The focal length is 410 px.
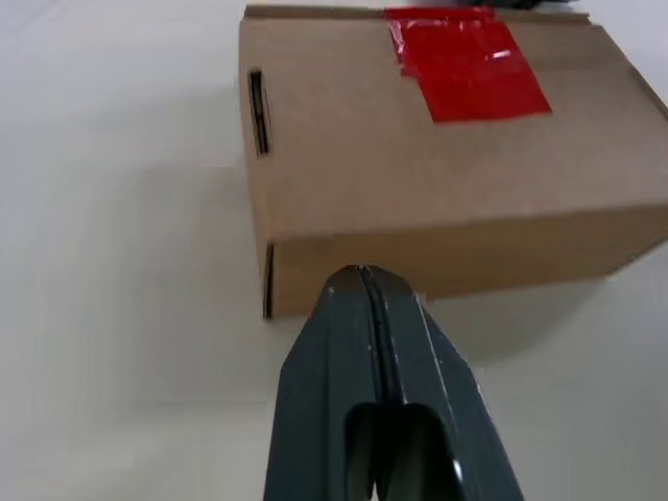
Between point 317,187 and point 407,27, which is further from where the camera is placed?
point 407,27

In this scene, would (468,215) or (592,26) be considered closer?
(468,215)

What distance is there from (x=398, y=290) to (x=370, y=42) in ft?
0.350

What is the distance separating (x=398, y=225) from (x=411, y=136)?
3.3cm

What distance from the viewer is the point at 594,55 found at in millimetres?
158

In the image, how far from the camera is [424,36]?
0.149 m

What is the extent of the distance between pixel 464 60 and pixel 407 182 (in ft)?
0.207

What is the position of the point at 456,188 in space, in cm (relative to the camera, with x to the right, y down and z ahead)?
(3.5, -1.8, 11.7)

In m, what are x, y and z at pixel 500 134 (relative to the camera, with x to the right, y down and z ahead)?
(0.053, -0.038, 0.130)

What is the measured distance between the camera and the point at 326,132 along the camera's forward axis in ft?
0.386

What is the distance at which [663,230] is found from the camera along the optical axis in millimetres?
141

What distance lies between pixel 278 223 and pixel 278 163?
19 mm

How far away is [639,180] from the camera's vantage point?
0.128 meters

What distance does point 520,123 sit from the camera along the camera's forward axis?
13.4cm

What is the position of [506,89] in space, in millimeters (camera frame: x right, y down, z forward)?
(60, -57, 141)

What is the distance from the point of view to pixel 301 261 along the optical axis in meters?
0.110

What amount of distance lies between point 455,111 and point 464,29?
44 mm

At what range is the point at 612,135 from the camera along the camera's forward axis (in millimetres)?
138

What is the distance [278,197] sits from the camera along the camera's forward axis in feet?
0.347

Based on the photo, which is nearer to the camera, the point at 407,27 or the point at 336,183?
the point at 336,183

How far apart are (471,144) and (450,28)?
0.057 metres
